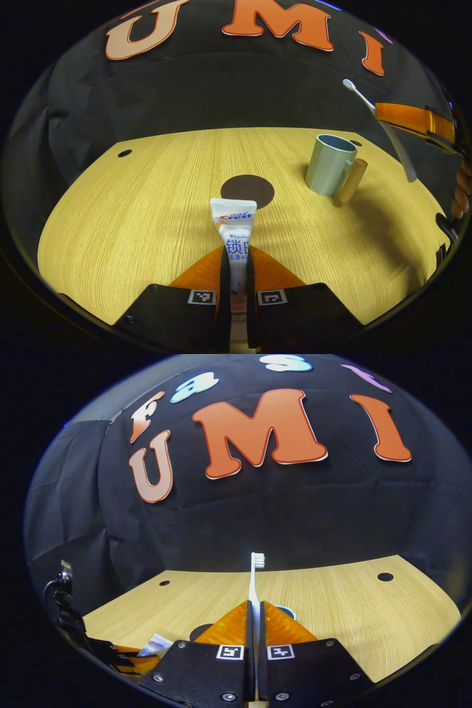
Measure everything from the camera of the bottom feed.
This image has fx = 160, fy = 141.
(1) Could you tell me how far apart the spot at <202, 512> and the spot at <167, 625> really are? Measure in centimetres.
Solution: 40.3 centimetres
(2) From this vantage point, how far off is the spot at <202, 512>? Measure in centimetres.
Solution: 50.9 centimetres
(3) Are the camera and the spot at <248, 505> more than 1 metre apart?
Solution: no
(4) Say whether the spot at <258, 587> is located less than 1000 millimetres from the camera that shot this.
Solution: yes
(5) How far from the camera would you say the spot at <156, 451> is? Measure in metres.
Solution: 0.462 metres
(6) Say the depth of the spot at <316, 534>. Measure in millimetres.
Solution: 413 millimetres
